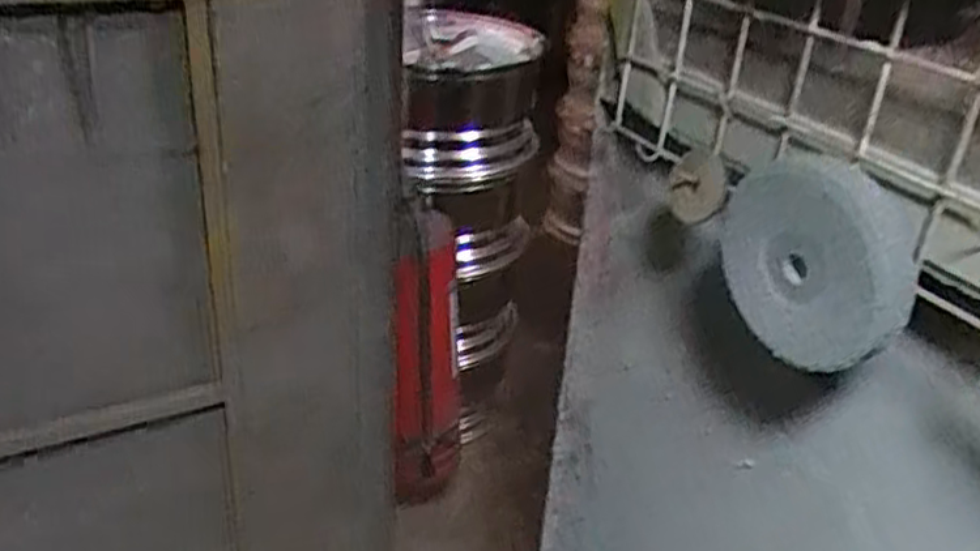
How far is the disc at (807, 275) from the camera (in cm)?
52.5
